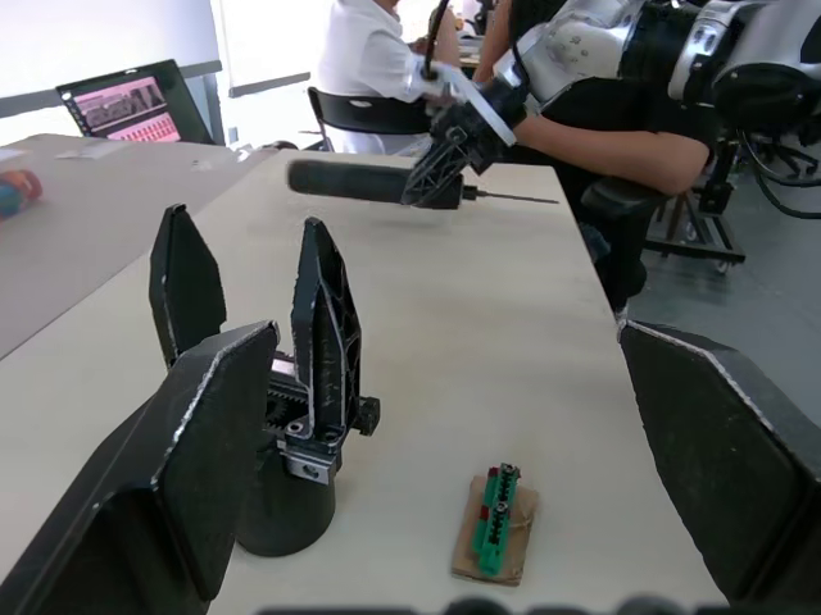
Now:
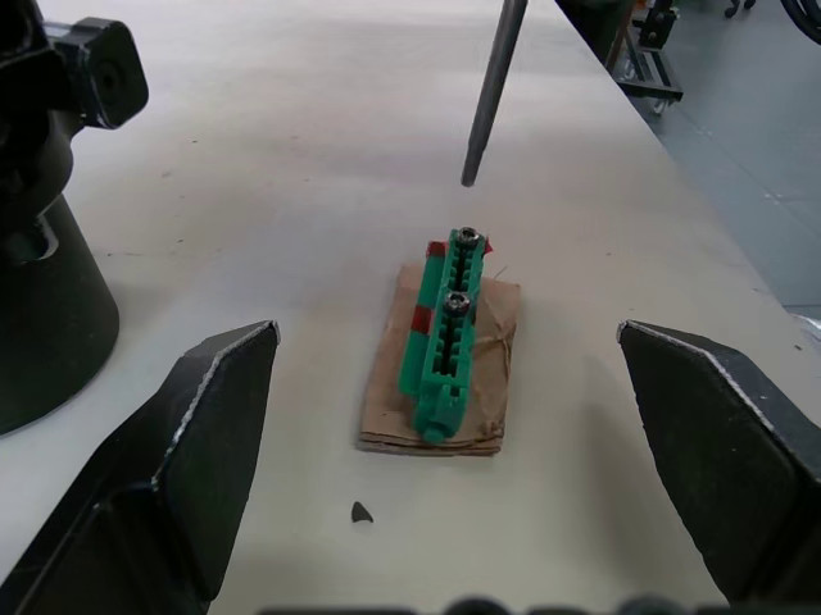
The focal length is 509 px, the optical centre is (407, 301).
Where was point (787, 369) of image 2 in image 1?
[685, 556]
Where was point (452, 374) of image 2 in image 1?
[497, 544]
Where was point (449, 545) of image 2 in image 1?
out of view
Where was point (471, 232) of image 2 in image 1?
[511, 466]
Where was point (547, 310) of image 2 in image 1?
[552, 509]
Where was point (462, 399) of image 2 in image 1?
[501, 557]
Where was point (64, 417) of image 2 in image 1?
[317, 547]
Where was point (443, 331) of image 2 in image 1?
[494, 521]
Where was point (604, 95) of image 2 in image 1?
[612, 348]
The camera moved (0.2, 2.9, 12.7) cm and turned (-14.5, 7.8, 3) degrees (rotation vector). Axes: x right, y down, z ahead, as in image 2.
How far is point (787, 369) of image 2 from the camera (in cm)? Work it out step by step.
Match in image 1: (685, 556)
Lens distortion: too large to triangulate
Depth by eye: about 11.5 cm
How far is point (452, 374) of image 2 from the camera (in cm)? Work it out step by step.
Match in image 1: (497, 544)
Lens distortion: small
Corrected for the turn = (497, 544) rotated by (14.5, -7.8, -3) degrees = (430, 395)
Shift in x = 430 - 452 = -22 px
Pixels from centre = 430 - 407 = 23 px
Depth = (focal length * move right - pixels from centre * move ahead) / shift = (509 * 0.2 - 23 * 12.7) / (-22) = (101.8 - 292.1) / (-22) = -190.3 / (-22) = 8.7 cm
